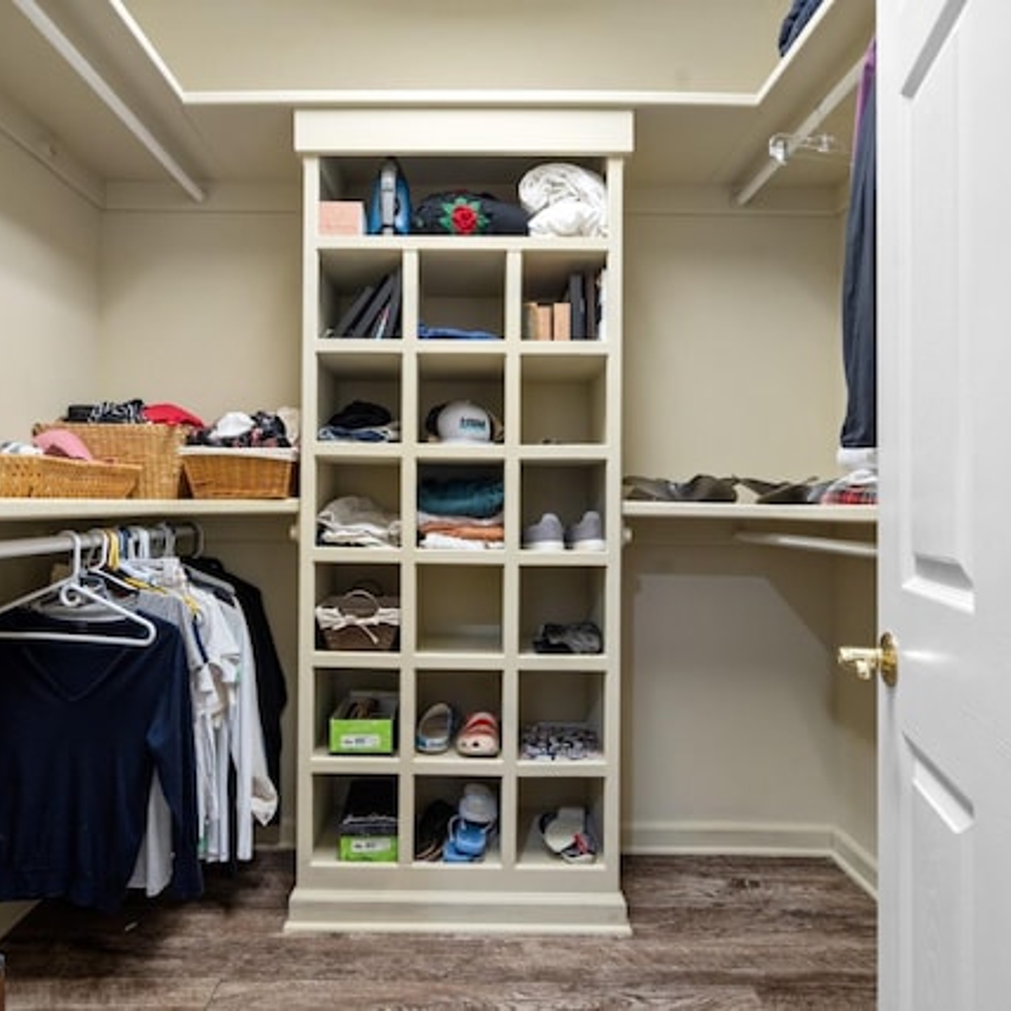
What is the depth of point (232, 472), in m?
1.85
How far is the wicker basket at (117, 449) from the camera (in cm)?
177.3
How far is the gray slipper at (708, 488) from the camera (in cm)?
185.6
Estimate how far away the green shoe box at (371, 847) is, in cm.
183.1
